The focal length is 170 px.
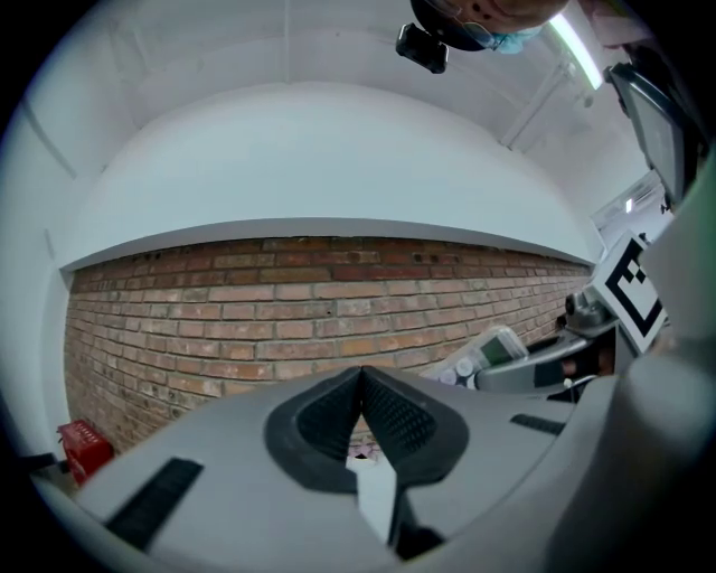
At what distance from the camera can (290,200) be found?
435mm

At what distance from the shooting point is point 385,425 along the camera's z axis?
0.072 m

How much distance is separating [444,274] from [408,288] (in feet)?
0.568

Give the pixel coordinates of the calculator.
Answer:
[495, 351]

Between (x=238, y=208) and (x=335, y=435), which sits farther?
(x=238, y=208)

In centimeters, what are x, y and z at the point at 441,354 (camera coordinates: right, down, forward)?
(28.0, 23.1, 50.8)

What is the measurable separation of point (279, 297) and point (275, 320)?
72 mm

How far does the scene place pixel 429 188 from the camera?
55.4 centimetres

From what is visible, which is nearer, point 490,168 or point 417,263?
point 417,263

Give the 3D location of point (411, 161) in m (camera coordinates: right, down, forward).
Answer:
(0.226, -0.521, 0.599)

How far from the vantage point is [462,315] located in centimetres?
56.7

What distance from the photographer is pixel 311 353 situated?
1.481 feet

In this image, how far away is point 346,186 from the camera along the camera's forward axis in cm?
48.4

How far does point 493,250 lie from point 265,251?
40.28 inches

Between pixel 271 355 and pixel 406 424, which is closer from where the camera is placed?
pixel 406 424

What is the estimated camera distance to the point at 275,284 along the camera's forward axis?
498 millimetres

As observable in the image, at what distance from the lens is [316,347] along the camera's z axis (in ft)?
1.505

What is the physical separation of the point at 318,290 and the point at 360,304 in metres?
0.139
